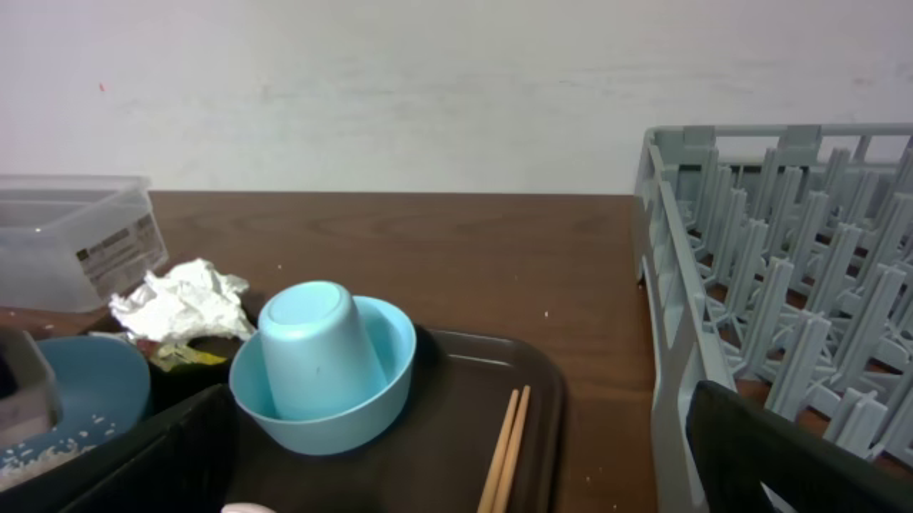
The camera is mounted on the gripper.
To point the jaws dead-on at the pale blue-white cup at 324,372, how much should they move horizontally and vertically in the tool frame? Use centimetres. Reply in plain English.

To center the pale blue-white cup at 324,372 on the tool axis, the gripper moves 7.5 cm to the left and 10.2 cm down.

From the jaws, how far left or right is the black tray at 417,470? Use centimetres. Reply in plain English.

The TCP must translate sideways to align with the black tray at 417,470, by 2.2 cm to the left.

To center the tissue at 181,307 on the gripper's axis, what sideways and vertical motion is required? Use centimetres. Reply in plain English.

Aligning the claw with the tissue at 181,307 in the gripper's own frame takes 23.0 cm to the left and 13.1 cm down.

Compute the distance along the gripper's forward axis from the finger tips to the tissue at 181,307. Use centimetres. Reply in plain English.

Only counting the approach direction, the tissue at 181,307 is forward of the fingertip plane by 26.2 cm.

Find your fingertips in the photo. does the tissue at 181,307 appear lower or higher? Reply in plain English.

In the photo, the tissue at 181,307 appears higher than the fingertips.

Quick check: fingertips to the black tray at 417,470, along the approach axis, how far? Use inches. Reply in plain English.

Along where the gripper points, the separation between its tips and the black tray at 417,470 is 4.9 in.

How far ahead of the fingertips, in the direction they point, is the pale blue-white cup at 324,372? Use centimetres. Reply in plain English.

The fingertips would draw level with the pale blue-white cup at 324,372 after a forward move of 14.2 cm.

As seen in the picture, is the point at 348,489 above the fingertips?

No.

